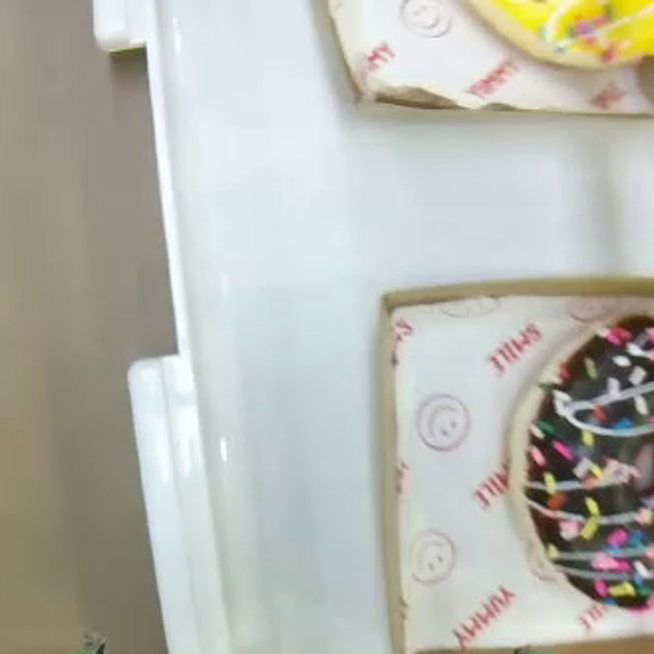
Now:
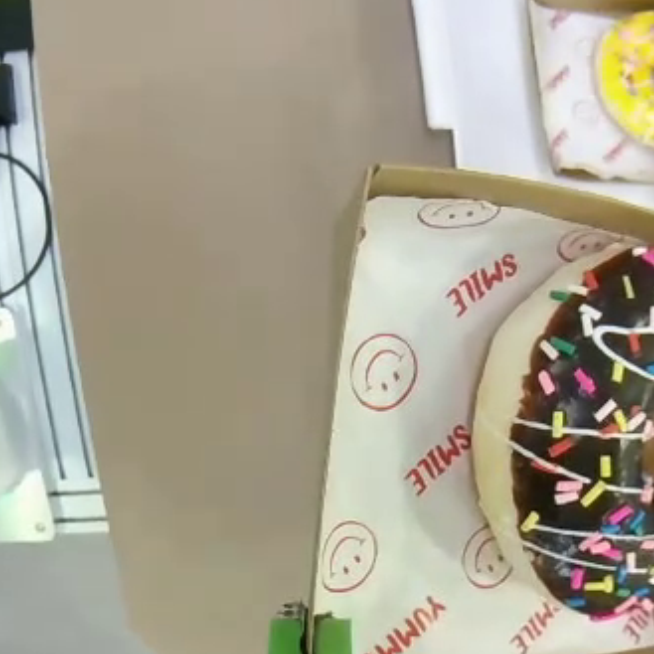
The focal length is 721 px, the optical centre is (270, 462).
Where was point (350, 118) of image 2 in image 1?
out of view
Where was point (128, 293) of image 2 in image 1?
out of view
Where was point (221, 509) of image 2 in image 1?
out of view
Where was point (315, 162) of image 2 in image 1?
out of view
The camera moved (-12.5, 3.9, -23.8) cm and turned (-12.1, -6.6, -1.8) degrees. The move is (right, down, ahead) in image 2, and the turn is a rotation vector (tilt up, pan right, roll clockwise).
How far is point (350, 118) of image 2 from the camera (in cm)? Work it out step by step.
Same point in image 1: out of view, so can't triangulate
Depth by eye ≈ 42.8 cm
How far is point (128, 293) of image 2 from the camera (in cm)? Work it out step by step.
Same point in image 1: out of view, so can't triangulate
Depth by eye ≈ 48.4 cm
